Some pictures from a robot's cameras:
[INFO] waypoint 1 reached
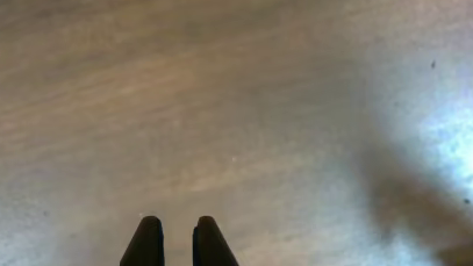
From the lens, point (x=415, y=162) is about 0.325 meters away.
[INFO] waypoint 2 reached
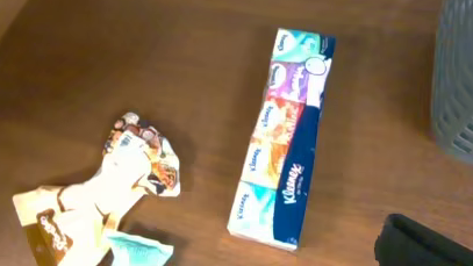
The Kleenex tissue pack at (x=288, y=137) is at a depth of 0.438 meters.
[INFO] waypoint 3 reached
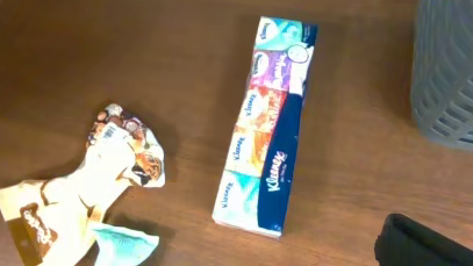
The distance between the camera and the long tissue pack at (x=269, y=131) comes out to 0.434 meters.
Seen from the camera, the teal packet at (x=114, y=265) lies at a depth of 0.420 meters.
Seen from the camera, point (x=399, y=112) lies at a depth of 0.490 meters.
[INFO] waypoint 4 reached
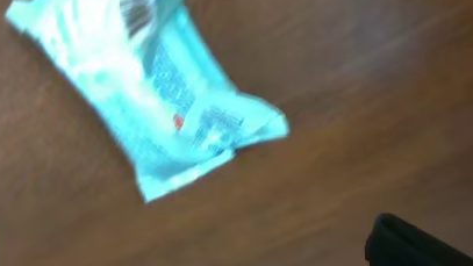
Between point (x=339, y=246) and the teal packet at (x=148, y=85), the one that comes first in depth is the teal packet at (x=148, y=85).
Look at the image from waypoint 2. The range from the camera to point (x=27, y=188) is 0.509 meters.
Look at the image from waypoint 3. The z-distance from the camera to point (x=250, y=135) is 0.435 meters.
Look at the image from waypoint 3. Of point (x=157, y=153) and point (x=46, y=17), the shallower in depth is point (x=157, y=153).
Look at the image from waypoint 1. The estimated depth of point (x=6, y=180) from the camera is 0.294 meters.
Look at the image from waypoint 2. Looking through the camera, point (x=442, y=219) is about 0.440 meters away.
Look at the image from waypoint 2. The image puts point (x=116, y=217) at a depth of 0.472 meters.
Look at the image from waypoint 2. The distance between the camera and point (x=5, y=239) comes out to 0.481 meters.
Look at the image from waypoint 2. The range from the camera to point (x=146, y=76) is 0.566 meters.
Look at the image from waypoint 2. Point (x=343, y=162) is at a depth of 0.478 meters.
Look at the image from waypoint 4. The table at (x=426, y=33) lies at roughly 0.210 meters from the camera.
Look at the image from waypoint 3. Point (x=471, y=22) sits 0.276 meters from the camera.
